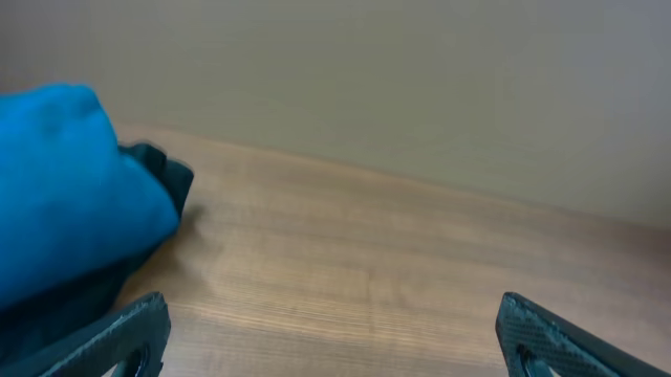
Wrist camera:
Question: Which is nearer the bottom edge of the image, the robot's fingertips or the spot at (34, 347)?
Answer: the spot at (34, 347)

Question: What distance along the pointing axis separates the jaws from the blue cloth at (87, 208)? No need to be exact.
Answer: 13cm

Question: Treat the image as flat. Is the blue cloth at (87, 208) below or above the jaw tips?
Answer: above

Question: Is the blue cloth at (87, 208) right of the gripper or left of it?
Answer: left

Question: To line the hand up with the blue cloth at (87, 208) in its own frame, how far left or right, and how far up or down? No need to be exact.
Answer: 17cm left, 4cm down

